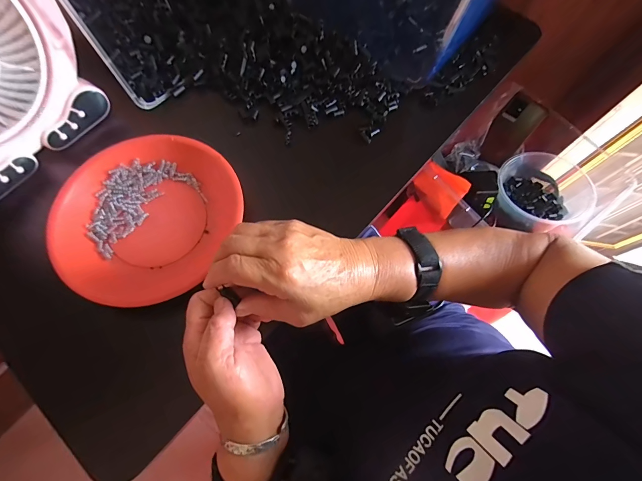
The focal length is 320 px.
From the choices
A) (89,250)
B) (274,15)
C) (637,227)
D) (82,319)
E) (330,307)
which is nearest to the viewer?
(330,307)

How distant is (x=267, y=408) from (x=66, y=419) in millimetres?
269

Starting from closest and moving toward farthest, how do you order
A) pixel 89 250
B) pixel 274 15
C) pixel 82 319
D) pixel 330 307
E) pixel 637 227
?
pixel 330 307 → pixel 89 250 → pixel 82 319 → pixel 274 15 → pixel 637 227

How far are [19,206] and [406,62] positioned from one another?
0.54m

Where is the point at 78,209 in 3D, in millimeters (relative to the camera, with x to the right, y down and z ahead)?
(-267, -34, 352)

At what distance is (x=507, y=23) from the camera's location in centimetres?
48.2

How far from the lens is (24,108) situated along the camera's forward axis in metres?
0.35

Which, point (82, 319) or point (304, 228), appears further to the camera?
point (82, 319)

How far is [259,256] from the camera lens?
243mm

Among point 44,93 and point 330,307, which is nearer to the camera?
point 330,307

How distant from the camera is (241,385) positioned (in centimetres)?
23.4

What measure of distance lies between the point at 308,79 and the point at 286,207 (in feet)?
0.57

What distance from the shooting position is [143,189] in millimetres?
372

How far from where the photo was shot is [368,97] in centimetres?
42.7

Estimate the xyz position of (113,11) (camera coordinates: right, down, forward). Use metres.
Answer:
(-0.266, -0.295, 0.410)

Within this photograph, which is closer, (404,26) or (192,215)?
(192,215)

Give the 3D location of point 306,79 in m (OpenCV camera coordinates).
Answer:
(-0.020, -0.218, 0.432)

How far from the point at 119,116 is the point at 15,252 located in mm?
206

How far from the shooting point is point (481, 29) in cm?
47.4

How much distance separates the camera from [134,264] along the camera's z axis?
0.34 m

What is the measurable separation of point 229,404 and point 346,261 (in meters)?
0.14

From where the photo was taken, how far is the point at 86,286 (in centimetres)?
31.5

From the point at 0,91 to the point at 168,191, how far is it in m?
0.18
